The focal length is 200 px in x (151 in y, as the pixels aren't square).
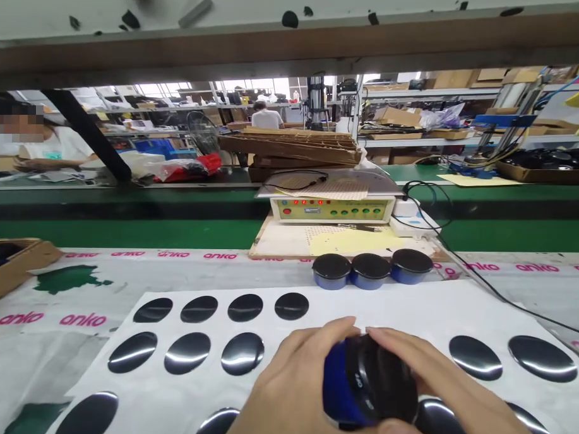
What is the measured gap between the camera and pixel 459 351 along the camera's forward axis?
22.0cm

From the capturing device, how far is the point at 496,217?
837 millimetres

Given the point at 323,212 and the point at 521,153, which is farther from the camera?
the point at 521,153

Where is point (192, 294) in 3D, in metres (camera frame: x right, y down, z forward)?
(-0.152, 0.163, 0.339)

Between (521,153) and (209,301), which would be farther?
(521,153)

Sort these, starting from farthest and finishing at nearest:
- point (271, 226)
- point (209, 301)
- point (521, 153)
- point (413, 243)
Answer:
point (521, 153), point (271, 226), point (413, 243), point (209, 301)

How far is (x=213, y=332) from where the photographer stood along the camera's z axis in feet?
0.914

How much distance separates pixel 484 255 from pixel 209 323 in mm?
502

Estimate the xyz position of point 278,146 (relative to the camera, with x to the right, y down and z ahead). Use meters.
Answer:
(-0.035, -0.314, 0.653)

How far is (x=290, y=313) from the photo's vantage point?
28.9 centimetres

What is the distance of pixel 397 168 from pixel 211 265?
2.414m

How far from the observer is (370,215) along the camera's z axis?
417 millimetres

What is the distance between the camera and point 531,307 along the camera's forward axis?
0.253 m

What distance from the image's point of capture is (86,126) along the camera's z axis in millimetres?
693

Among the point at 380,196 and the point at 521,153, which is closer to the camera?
the point at 380,196

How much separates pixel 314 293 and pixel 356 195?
9.58 inches

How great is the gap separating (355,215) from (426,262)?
0.179m

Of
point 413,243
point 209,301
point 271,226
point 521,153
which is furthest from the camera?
point 521,153

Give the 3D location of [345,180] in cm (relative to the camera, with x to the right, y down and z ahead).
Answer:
(13.6, -11.8, 46.2)

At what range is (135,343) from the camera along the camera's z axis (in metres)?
0.283

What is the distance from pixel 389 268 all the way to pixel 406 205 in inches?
7.58

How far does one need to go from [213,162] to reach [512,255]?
1073mm

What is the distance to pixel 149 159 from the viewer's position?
0.982 metres
